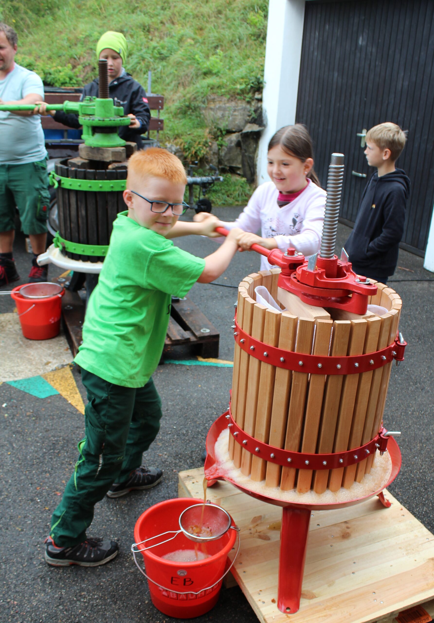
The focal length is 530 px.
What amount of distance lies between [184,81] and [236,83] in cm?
132

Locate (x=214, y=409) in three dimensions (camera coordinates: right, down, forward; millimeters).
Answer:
(-15, 631, 3410)

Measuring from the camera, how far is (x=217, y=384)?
12.1 ft

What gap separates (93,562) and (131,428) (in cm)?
59

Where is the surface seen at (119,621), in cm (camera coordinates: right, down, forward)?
(-38, 120, 205)

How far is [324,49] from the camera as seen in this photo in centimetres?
763

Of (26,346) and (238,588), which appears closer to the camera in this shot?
(238,588)

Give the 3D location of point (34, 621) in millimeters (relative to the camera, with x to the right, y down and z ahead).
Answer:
(-698, 1185, 2027)

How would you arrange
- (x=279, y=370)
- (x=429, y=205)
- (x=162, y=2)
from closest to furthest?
(x=279, y=370) → (x=429, y=205) → (x=162, y=2)

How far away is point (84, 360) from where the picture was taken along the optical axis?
6.79ft

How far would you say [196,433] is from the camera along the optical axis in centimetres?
316

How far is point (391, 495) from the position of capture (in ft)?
7.94

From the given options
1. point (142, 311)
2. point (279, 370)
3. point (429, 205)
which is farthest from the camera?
point (429, 205)

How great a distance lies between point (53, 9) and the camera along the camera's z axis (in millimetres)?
13438

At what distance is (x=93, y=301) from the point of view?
2201 mm

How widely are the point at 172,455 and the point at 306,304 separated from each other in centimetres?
156

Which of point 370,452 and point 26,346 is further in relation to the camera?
point 26,346

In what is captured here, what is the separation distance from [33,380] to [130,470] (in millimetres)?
1331

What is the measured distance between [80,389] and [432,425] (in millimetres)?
2288

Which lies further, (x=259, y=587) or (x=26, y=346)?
(x=26, y=346)

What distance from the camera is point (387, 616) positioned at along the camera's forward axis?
74.5 inches

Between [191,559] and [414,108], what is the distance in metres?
5.95

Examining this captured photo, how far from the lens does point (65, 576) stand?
223 cm
